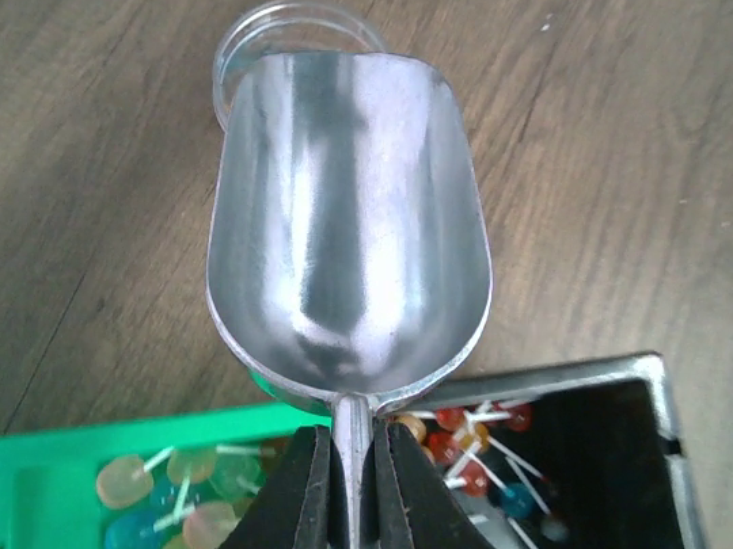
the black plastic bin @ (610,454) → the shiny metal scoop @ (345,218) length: 0.18 metres
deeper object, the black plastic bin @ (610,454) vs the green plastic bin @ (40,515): the black plastic bin
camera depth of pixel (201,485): 0.24 metres
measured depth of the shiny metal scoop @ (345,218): 0.11 metres
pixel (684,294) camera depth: 0.30 metres
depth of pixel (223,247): 0.11 metres
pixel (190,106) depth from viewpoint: 0.29 metres
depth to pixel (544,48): 0.32 metres
